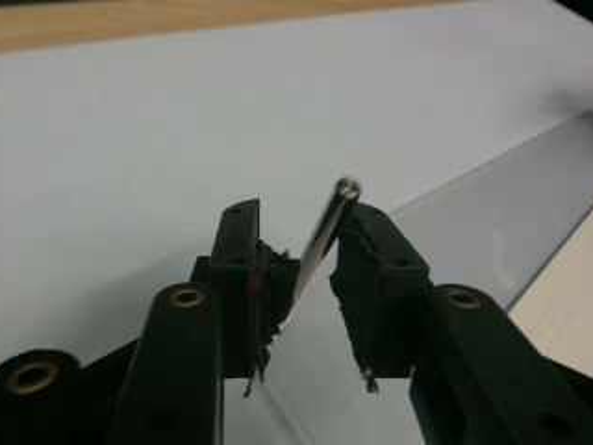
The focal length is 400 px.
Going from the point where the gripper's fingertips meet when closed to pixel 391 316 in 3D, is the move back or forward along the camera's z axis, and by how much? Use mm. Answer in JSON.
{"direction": "back", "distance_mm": 35}

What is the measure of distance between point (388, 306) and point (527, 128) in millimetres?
271

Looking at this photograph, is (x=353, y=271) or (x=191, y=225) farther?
(x=191, y=225)

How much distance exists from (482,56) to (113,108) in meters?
0.308

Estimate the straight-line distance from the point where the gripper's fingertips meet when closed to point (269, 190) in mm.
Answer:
73

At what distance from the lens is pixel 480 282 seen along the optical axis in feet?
0.603

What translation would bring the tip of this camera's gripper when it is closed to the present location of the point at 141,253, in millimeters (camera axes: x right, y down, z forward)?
(-57, 9, 31)

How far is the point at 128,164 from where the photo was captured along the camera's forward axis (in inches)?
6.57

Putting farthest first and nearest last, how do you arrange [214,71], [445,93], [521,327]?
[445,93]
[214,71]
[521,327]

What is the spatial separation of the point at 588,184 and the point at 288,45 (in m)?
0.211

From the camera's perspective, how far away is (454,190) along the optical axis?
0.222 m

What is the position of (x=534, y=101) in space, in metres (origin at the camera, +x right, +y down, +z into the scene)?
(0.183, -0.094, 0.325)

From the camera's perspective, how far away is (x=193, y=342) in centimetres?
6.0

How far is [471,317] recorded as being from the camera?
6.8 centimetres

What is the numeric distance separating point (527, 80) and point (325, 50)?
0.182 meters

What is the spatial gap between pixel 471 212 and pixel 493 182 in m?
0.036

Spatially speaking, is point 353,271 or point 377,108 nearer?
point 353,271

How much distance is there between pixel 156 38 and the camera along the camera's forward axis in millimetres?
232

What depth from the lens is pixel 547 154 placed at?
0.276 meters

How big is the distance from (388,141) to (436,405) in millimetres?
183

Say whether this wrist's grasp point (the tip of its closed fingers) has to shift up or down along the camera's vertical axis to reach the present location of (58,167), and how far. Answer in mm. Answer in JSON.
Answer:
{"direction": "up", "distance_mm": 24}

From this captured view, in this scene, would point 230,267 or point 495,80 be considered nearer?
point 230,267

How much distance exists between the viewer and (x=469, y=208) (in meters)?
0.215

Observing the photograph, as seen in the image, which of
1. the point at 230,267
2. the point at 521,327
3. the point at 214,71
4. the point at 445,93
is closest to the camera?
the point at 230,267

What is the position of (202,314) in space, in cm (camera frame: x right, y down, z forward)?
(-1.6, 1.5, 6.6)

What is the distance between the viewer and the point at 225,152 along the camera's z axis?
18.8cm

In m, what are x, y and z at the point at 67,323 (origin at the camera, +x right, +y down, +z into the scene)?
(-0.072, 0.032, 0.120)
